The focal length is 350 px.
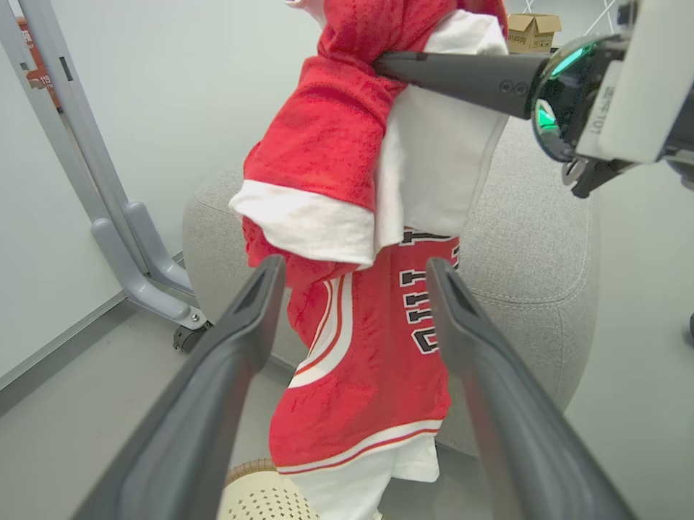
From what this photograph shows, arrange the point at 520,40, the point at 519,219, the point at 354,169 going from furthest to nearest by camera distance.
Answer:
1. the point at 520,40
2. the point at 519,219
3. the point at 354,169

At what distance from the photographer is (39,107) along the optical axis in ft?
1.803

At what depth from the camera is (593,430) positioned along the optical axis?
545mm

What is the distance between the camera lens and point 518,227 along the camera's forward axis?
39.4cm

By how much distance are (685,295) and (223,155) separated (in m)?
1.143

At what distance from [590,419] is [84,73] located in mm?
1036

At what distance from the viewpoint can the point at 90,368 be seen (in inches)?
27.32

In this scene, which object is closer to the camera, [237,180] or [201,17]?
[237,180]

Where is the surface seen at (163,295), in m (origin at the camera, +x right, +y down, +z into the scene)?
(-0.391, 0.075, 0.746)

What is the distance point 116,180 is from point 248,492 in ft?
2.012

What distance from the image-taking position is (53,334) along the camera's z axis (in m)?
0.645

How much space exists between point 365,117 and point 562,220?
1.072ft

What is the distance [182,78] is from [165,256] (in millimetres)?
389

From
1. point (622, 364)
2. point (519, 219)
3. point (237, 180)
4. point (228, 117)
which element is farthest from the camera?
point (228, 117)

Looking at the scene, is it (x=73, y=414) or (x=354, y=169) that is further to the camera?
(x=73, y=414)

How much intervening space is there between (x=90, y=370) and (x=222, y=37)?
2.573ft

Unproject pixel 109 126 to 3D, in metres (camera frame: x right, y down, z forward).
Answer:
(-0.441, -0.249, 0.650)

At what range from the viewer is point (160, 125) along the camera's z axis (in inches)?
29.16

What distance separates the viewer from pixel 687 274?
813 millimetres

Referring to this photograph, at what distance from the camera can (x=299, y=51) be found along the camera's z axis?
105.9 cm

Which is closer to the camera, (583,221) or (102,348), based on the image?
(583,221)

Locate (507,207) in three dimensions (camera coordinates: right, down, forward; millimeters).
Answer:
(191, -62, 419)

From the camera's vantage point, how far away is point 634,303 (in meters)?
0.749
